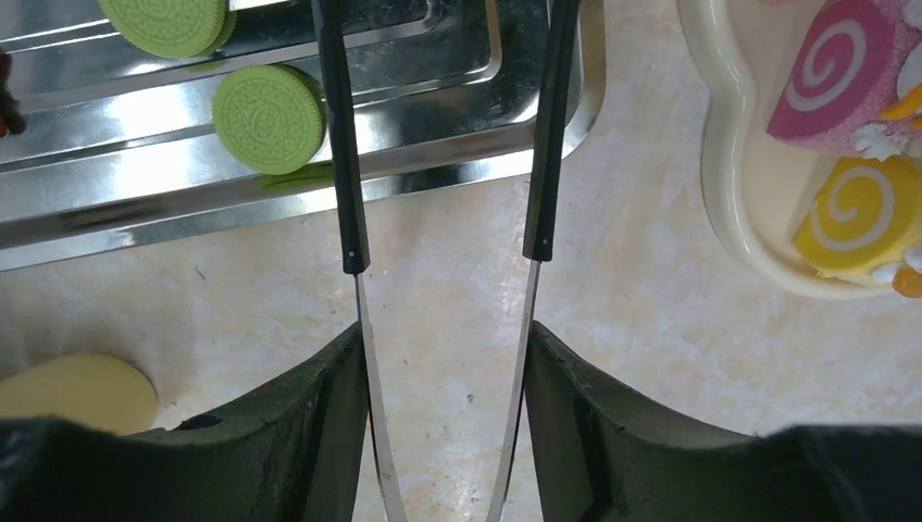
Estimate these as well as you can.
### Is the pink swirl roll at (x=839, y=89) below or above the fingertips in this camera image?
above

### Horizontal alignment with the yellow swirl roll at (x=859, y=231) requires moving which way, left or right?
right

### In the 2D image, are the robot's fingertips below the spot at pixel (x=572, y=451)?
no

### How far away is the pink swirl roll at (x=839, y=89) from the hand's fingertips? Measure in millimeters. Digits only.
176

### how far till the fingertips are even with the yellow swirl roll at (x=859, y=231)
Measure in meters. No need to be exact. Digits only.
0.06

